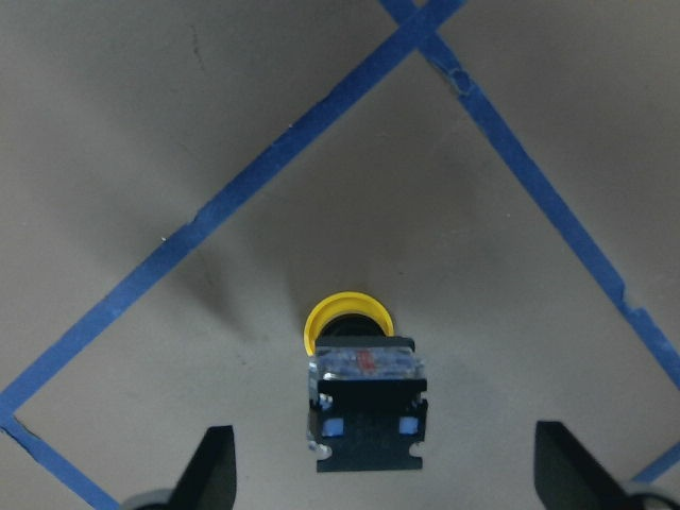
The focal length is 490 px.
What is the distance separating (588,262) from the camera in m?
0.218

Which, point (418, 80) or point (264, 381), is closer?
point (418, 80)

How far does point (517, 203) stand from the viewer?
210mm

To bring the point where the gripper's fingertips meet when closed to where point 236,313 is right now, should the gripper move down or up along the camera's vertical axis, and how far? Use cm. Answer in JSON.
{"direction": "up", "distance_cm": 3.3}

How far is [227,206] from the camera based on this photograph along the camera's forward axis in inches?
7.87

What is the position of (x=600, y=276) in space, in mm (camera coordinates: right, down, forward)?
(115, 9, 220)

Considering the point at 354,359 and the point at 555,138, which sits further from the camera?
the point at 555,138

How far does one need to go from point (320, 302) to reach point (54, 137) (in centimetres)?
12.3

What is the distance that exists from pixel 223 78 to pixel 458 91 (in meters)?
0.093

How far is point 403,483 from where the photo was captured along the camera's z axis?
0.235m

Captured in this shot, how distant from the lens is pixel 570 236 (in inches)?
8.46

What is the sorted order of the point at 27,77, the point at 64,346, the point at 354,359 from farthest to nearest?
the point at 64,346
the point at 27,77
the point at 354,359

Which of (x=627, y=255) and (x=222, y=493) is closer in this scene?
(x=222, y=493)

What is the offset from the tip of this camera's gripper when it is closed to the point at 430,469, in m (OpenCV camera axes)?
(0.029, 0.044, 0.074)

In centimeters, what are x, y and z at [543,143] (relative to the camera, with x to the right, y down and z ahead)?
(8.3, -4.7, 20.5)

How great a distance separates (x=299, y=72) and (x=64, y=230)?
0.112 metres

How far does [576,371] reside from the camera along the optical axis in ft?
0.753

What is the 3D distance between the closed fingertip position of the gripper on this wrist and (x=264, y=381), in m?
0.075

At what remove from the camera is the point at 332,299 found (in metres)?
0.210

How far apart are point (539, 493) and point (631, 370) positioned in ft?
0.394

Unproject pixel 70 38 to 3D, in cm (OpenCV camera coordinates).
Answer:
(-10.1, -8.1, 18.2)

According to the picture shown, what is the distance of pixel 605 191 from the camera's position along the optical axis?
0.695 feet

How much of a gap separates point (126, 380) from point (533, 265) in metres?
0.184

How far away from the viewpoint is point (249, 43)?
0.188 meters

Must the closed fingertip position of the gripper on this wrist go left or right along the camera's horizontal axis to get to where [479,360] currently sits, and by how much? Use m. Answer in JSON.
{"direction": "right", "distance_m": 0.050}

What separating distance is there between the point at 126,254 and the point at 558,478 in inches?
6.77

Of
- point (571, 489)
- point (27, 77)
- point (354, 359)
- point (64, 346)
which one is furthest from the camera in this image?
point (64, 346)
